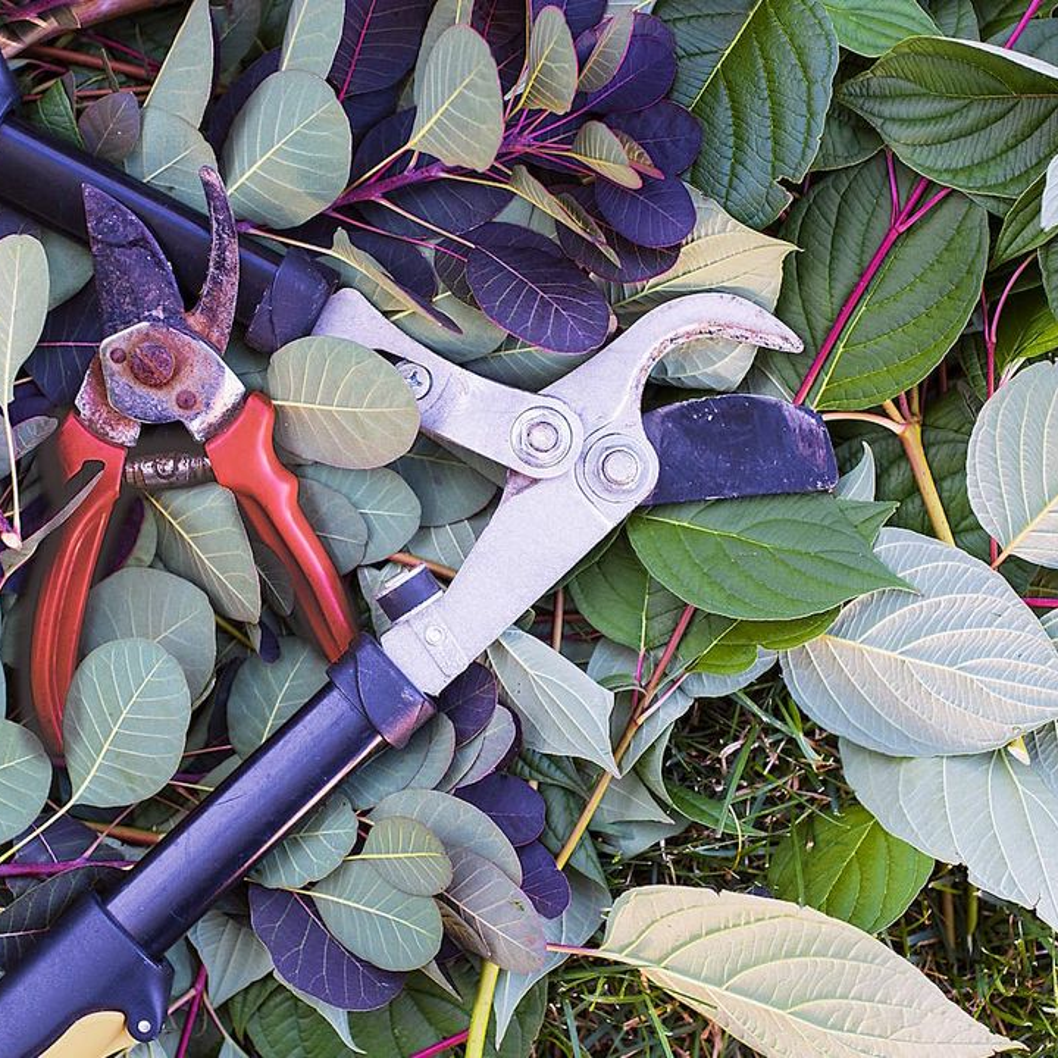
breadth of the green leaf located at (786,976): 5.2 cm
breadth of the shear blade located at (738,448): 3.4 cm
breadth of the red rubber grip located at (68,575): 1.9 cm
